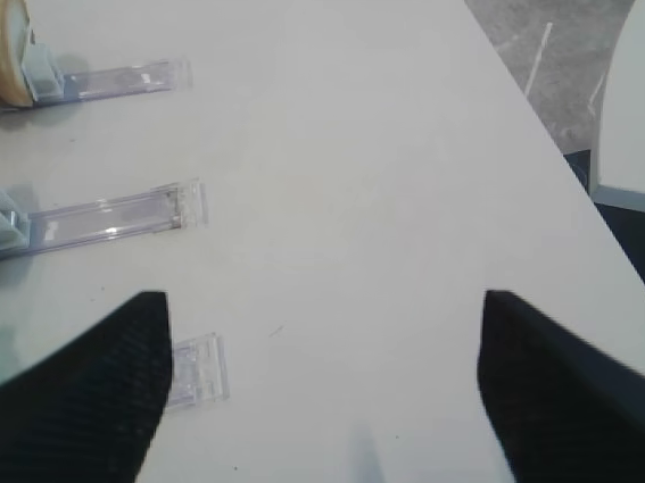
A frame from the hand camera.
- pixel (x=426, y=480) distance to camera: 30 centimeters
- deeper object, pixel (x=261, y=109) vs pixel (x=381, y=235): pixel (x=261, y=109)
- pixel (x=7, y=327) distance from lens: 35 centimeters
